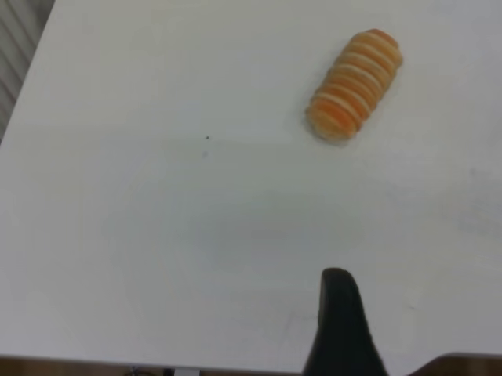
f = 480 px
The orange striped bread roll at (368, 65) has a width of 60 mm.
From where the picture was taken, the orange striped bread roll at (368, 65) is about 506 mm away.
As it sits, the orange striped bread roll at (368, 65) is 41 mm tall.
